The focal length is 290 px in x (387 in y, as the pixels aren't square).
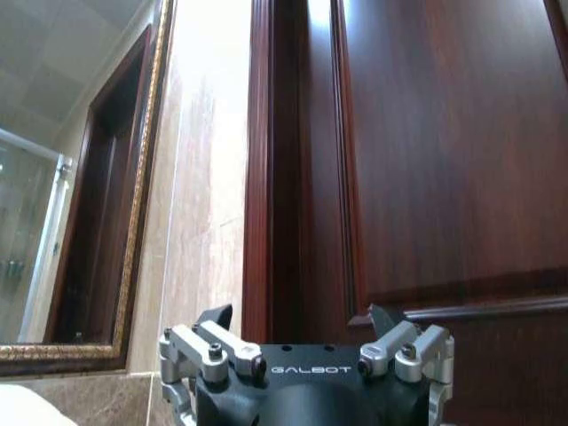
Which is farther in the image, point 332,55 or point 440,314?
point 332,55

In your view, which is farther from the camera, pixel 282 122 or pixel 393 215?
pixel 282 122

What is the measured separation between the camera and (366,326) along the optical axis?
548mm

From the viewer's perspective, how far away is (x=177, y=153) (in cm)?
99.2

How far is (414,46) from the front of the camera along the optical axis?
61.6 centimetres

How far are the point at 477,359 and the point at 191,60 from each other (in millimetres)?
1080

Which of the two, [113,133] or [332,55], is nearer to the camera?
[332,55]

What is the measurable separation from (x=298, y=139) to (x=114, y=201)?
4.199 feet

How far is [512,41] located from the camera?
497 mm

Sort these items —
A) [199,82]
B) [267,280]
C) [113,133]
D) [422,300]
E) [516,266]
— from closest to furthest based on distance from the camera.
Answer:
1. [516,266]
2. [422,300]
3. [267,280]
4. [199,82]
5. [113,133]

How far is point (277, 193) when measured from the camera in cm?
65.1

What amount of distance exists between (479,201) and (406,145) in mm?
156

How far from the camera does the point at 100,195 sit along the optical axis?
1.694 metres

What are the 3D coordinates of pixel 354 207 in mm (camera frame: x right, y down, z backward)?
(144, -16, -622)

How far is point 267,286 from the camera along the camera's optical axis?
1.900 ft

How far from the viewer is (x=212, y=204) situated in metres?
0.804

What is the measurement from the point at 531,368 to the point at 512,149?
250 millimetres

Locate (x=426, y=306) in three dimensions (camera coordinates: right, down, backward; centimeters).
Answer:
(23.9, 11.5, -49.6)

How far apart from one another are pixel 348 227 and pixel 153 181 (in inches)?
24.90

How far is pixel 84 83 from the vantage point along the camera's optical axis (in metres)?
1.908

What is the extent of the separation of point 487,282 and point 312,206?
1.173 feet

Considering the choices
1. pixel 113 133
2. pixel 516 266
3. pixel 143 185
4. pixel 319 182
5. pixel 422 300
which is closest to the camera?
pixel 516 266

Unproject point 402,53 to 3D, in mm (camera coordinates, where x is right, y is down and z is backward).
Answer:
(251, -268, -629)
